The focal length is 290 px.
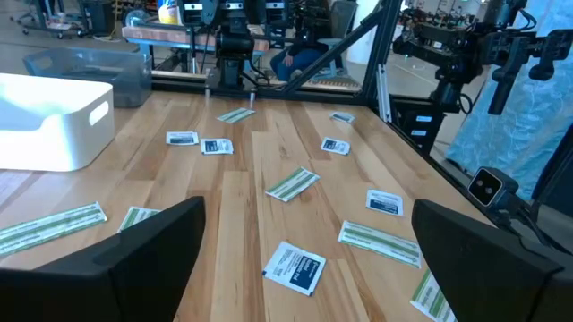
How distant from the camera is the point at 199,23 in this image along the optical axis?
502 mm

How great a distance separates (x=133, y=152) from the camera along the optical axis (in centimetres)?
43.2

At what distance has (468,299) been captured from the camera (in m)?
0.080

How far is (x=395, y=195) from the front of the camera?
1.372ft

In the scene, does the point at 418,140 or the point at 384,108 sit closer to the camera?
the point at 384,108

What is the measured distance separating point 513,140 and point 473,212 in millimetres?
2193

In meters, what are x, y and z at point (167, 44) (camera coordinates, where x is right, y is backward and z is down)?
(-0.713, -1.701, -0.706)

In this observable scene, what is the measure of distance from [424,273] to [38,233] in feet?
1.270

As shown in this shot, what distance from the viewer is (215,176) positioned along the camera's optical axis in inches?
15.90

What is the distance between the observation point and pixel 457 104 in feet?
2.694

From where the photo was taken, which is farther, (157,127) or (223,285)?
(157,127)

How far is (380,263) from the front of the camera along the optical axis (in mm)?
301

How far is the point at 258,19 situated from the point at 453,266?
20.03 inches

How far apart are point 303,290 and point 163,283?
20.9 cm

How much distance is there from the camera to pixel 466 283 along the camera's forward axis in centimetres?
8.0

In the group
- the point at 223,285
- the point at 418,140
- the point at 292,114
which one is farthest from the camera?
the point at 418,140

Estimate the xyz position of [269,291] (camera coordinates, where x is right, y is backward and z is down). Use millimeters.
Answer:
(-17, -257, 114)
